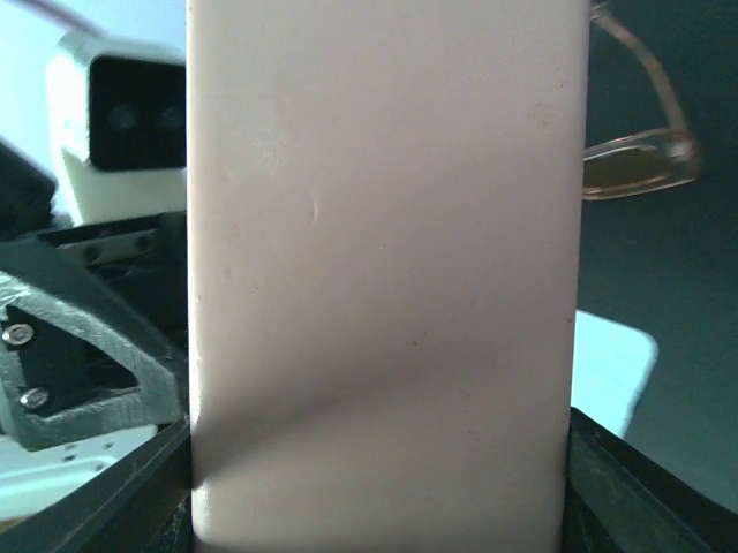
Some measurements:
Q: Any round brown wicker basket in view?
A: no
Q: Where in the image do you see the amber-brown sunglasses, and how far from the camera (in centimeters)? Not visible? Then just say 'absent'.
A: <632, 167>, 24.7 cm
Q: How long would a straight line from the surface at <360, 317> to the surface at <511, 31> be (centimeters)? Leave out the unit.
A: 5.4
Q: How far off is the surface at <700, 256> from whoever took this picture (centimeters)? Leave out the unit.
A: 22.8
